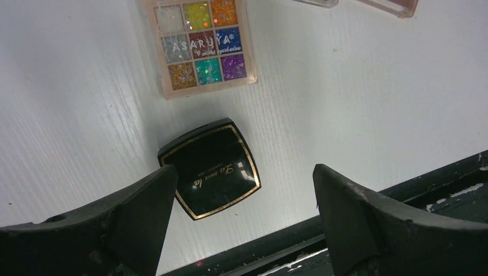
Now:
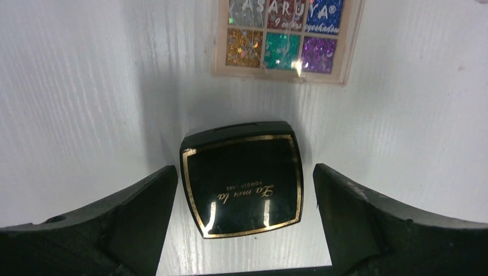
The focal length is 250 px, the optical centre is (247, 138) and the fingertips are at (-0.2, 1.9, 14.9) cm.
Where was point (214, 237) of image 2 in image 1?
[202, 217]
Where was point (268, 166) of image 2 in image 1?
[223, 151]
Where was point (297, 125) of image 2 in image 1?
[237, 118]
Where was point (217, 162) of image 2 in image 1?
[186, 157]
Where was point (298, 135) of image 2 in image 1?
[240, 124]
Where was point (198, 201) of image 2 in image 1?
[180, 191]
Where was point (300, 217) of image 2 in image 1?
[259, 183]
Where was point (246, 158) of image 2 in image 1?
[206, 149]
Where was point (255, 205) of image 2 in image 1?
[223, 183]
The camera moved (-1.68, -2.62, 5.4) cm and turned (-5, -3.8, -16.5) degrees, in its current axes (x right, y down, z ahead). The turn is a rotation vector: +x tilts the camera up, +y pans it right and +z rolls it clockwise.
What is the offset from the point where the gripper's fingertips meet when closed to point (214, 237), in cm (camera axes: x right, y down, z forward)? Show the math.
Match in image 1: (202, 217)
Lens distortion: small
Without the rotation = (202, 217) rotated by (5, 3.8, 16.5) degrees = (203, 180)
Shift in y = 180 − 237 = -57 px
Pixels from centre = 180 − 138 = 42 px
Depth = (focal length × move down − pixels from centre × move ahead) ÷ shift = (250 × (-2.62) − 42 × 5.4) ÷ (-57) = (-655 − 226.8) ÷ (-57) = -881.8 ÷ (-57) = 15.5 cm
Right of the camera = (x − centre x) × depth ÷ focal length = (214 − 247) × 15.5 ÷ 250 = -2.0 cm
Down from the camera = (y − centre y) × depth ÷ focal length = (237 − 138) × 15.5 ÷ 250 = 6.1 cm
From the fingertips = (right, down, depth) − fingertips = (-2.0, 6.1, 15.5) − (-0.2, 1.9, 14.9) = (-1.8, 4.2, 0.6) cm
Is that point where the fingertips would close? no
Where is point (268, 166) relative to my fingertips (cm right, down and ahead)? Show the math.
Match in image 1: (223, 151)
Lens distortion: small
Without the rotation = (223, 151) rotated by (5, 3.8, 16.5) degrees = (240, 124)
Shift in y = 124 − 166 = -42 px
Pixels from centre = 124 − 138 = -14 px
Depth = (focal length × move down − pixels from centre × move ahead) ÷ shift = (250 × (-2.62) − (-14) × 5.4) ÷ (-42) = (-655 − (-75.6)) ÷ (-42) = -579.4 ÷ (-42) = 13.8 cm
Right of the camera = (x − centre x) × depth ÷ focal length = (268 − 247) × 13.8 ÷ 250 = 1.2 cm
Down from the camera = (y − centre y) × depth ÷ focal length = (166 − 138) × 13.8 ÷ 250 = 1.5 cm
From the fingertips = (right, down, depth) − fingertips = (1.2, 1.5, 13.8) − (-0.2, 1.9, 14.9) = (1.4, -0.4, -1.1) cm
Is that point where the fingertips would close? maybe
